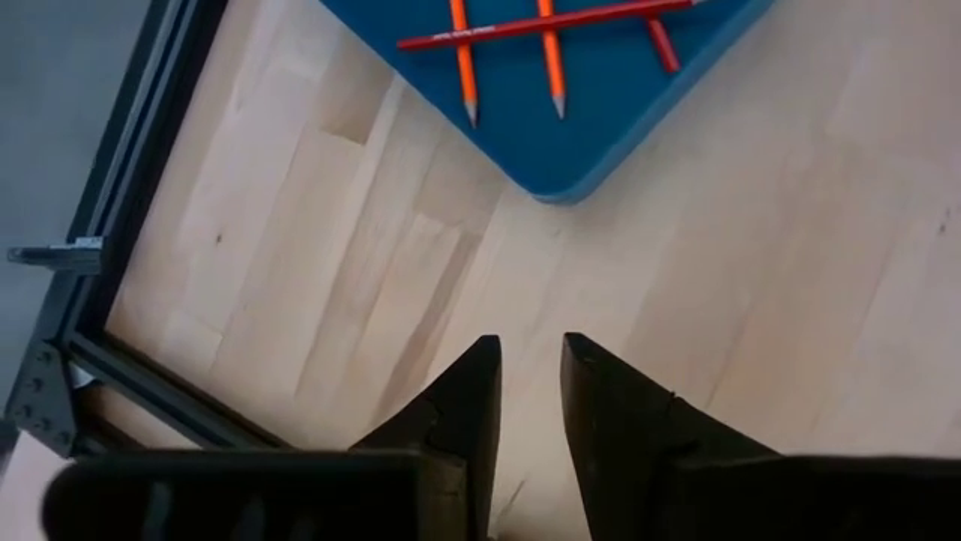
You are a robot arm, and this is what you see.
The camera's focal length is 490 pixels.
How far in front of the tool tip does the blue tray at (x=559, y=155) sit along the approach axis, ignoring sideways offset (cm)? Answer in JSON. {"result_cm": 17.9}
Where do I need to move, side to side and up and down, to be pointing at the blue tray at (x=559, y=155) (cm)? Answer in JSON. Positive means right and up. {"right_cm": 3.0, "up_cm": 2.5}
